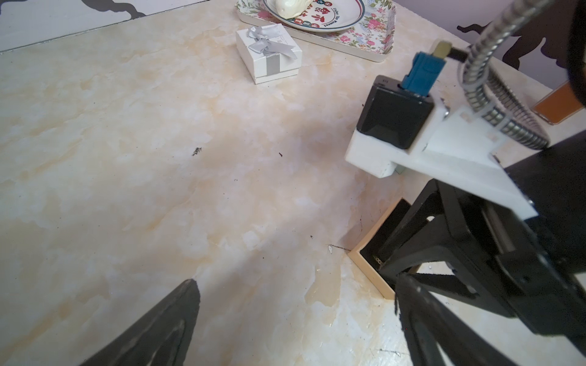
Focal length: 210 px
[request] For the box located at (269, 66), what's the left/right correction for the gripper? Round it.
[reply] Estimate: 4 cm left.
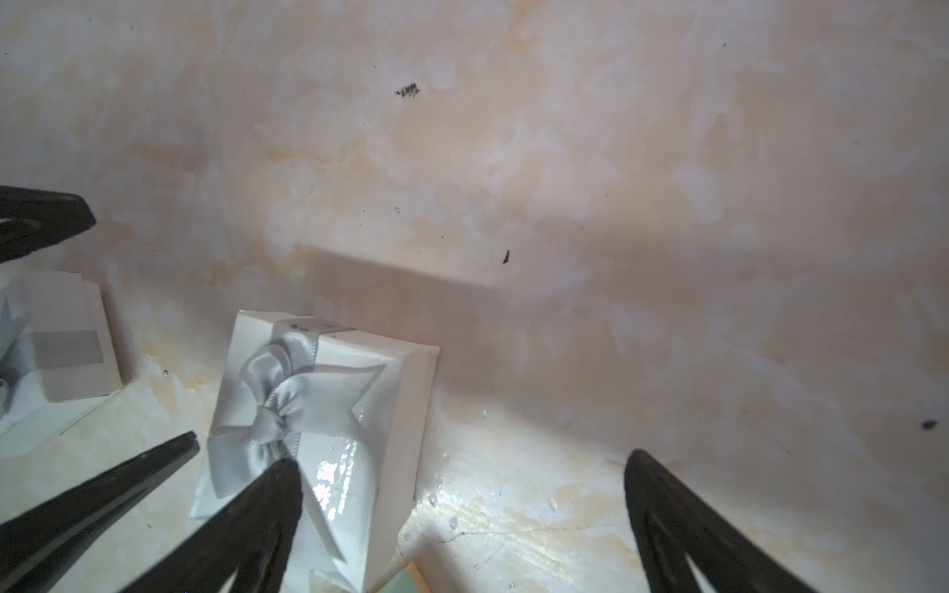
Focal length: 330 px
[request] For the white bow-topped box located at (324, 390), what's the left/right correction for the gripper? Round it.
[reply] Estimate: 5 cm left.
